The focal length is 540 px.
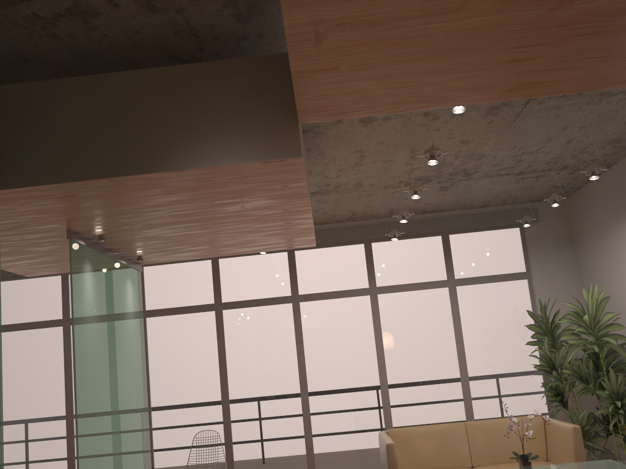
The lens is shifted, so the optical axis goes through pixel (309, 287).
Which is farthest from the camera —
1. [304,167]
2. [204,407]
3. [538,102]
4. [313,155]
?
[204,407]

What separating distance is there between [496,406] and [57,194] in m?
5.71

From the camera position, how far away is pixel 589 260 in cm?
664

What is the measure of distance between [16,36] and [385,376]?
536 cm

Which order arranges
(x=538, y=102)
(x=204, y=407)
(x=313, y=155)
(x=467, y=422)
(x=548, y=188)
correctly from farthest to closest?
(x=204, y=407) → (x=548, y=188) → (x=467, y=422) → (x=313, y=155) → (x=538, y=102)

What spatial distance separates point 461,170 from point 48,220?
13.0 ft

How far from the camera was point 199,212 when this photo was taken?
3.49 metres

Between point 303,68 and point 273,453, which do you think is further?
point 273,453

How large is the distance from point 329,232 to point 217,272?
5.19 feet

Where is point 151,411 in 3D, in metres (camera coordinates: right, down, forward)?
(-2.03, 1.61, 6.95)

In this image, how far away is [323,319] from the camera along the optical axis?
7.01 m

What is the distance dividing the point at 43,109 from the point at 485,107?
307 cm

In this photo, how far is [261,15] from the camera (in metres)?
2.80

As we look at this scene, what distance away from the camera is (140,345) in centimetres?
468

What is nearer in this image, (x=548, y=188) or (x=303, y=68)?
(x=303, y=68)

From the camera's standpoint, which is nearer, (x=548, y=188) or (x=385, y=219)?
(x=548, y=188)

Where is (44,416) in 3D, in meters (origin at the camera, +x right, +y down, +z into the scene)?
(-3.43, 1.69, 7.00)

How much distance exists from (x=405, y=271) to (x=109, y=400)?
426 centimetres

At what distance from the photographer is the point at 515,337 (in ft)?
22.5

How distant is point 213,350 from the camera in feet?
23.0

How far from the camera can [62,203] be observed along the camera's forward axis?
3051mm

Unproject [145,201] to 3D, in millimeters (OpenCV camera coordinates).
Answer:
(-955, -502, 3159)

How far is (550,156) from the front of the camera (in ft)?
17.7
